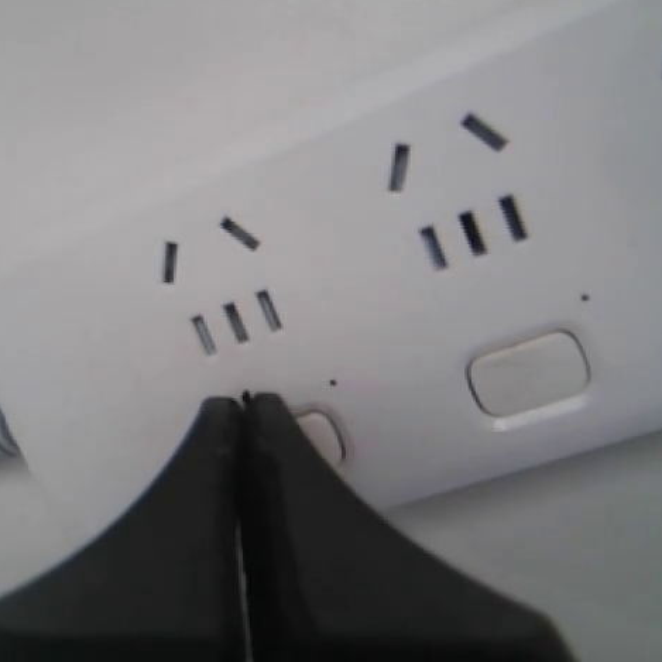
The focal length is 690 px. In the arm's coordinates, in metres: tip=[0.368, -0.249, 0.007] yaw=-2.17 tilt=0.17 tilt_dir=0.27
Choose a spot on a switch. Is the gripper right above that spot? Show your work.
Switch: pixel (325, 434)
Spot straight below the gripper: (269, 391)
Gap right in the picture ≈ 0.012 m
Gap up in the picture ≈ 0.007 m, ignoring height (the point only appears below the landing spot because of the viewpoint)
Picture right, in the arm's axes = (cos(yaw), sin(yaw)) = (cos(-2.17), sin(-2.17)) = (-0.564, -0.826)
Picture up, in the arm's axes = (-sin(yaw), cos(yaw)) = (0.826, -0.564)
Move = gap right * picture right + gap up * picture up = 0.012 * (-0.564, -0.826) + 0.007 * (0.826, -0.564) = (-0.001, -0.014) m
New position = tip + move = (0.368, -0.249) + (-0.001, -0.014) = (0.367, -0.263) m
Distance to move = sqrt((-0.001)^2 + (-0.014)^2) = 0.014 m
Lined up (within 0.02 m)? 0.014 < 0.02, so yes
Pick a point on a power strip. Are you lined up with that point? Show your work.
Power strip: pixel (384, 288)
Spot straight below the gripper: (269, 391)
Gap right in the picture ≈ 0.022 m
Gap up in the picture ≈ 0.030 m
Picture right, in the arm's axes = (cos(yaw), sin(yaw)) = (cos(-2.17), sin(-2.17)) = (-0.564, -0.826)
Picture up, in the arm's axes = (-sin(yaw), cos(yaw)) = (0.826, -0.564)
Move = gap right * picture right + gap up * picture up = 0.022 * (-0.564, -0.826) + 0.030 * (0.826, -0.564) = (0.012, -0.035) m
New position = tip + move = (0.368, -0.249) + (0.012, -0.035) = (0.380, -0.284) m
Distance to move = sqrt(0.012^2 + (-0.035)^2) = 0.037 m
Lined up (within 0.02 m)? 0.037 >= 0.02, so no
